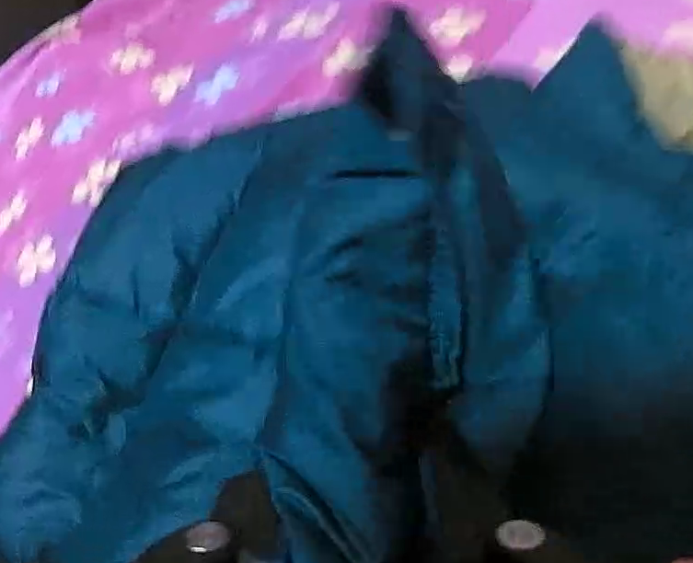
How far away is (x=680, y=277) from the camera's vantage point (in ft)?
0.548

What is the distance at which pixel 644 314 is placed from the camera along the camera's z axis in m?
0.164

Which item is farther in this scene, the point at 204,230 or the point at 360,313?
the point at 204,230

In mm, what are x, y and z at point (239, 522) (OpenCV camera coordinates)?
(-17, 39, 84)

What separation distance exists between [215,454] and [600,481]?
0.384 feet

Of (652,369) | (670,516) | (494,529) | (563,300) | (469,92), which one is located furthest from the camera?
(469,92)

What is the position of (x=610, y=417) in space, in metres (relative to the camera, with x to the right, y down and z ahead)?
(0.078, 0.040, 0.151)

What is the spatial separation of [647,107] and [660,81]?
0.026 m

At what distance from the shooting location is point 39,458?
0.597ft

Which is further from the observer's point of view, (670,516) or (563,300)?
(563,300)

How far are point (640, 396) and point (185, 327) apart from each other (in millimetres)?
157

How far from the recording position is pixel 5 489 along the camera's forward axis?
178 millimetres

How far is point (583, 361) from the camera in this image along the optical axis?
0.529ft

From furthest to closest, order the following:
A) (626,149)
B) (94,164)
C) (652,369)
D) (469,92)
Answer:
(94,164) > (469,92) > (626,149) > (652,369)

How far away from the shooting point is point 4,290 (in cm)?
33.3

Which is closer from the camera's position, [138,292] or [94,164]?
[138,292]

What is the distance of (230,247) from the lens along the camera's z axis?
0.691 ft

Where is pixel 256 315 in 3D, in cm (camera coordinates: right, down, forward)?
(-3.1, 1.2, 19.2)

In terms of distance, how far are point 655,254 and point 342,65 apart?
0.811 feet

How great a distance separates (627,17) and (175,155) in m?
0.289

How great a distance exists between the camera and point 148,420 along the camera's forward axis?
0.185 metres

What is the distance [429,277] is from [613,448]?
0.246ft

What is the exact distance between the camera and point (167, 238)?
221 millimetres
